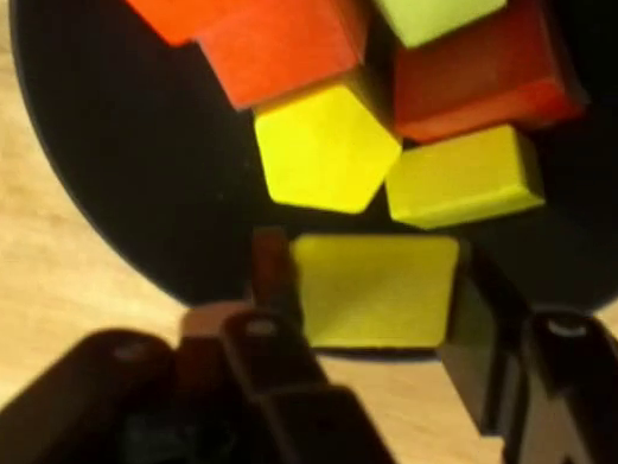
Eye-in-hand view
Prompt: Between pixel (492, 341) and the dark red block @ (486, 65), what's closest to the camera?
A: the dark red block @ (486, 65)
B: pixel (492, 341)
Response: B

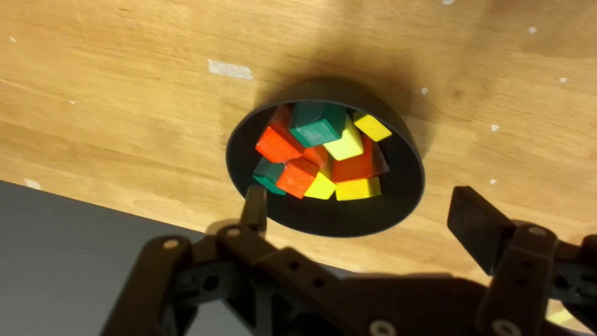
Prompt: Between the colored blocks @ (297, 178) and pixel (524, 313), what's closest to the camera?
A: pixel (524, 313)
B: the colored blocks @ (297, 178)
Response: A

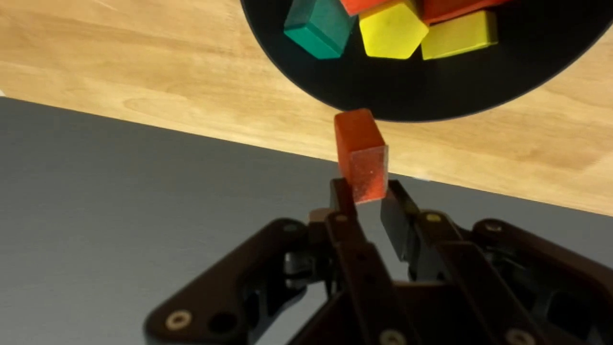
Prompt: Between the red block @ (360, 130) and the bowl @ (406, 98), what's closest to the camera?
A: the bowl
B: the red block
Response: B

